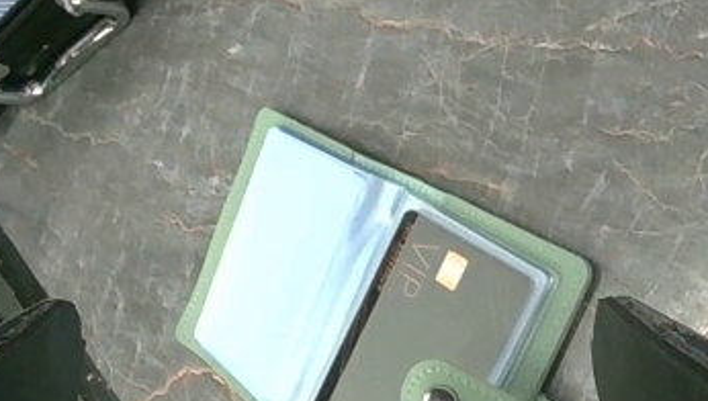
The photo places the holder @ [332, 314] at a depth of 308 millimetres.
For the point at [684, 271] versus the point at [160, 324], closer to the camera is the point at [684, 271].
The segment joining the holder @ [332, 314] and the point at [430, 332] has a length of 42 millimetres.
